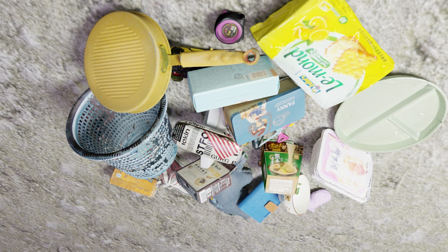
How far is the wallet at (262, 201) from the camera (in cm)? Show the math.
Edges: (252, 218), (276, 194)
True span ≈ 10.2 cm
Span in pixels = √((276 − 252)² + (218 − 194)²) = 34 px
Focal length ≈ 320 px
Depth = focal length × true span ÷ span in pixels = 320 × 10.2 ÷ 34 = 96.0 cm
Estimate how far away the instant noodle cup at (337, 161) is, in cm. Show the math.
Edges: (312, 148), (370, 183)
True span ≈ 16.8 cm
Span in pixels = √((370 − 312)² + (183 − 148)²) = 68 px
Depth = focal length × true span ÷ span in pixels = 320 × 16.8 ÷ 68 = 79.1 cm
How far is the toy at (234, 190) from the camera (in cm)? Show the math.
Edges: (243, 152), (243, 218)
True span ≈ 19.5 cm
Span in pixels = 218 − 152 = 66 px
Depth = focal length × true span ÷ span in pixels = 320 × 19.5 ÷ 66 = 94.5 cm
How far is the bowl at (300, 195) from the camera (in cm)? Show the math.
Edges: (283, 205), (308, 181)
True span ≈ 10.0 cm
Span in pixels = √((308 − 283)² + (205 − 181)²) = 35 px
Depth = focal length × true span ÷ span in pixels = 320 × 10.0 ÷ 35 = 91.4 cm
